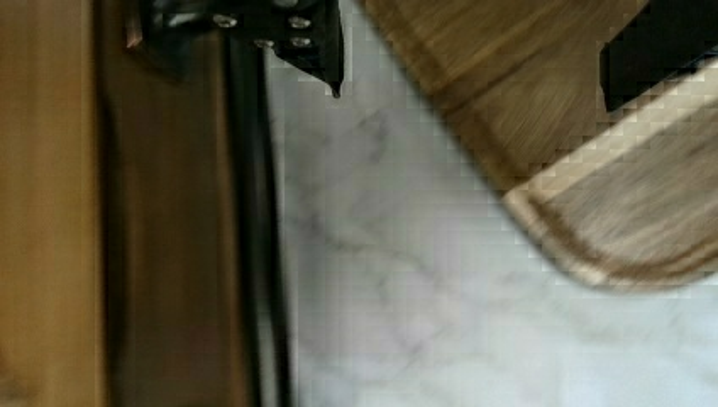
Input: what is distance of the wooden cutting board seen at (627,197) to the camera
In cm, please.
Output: 27.4
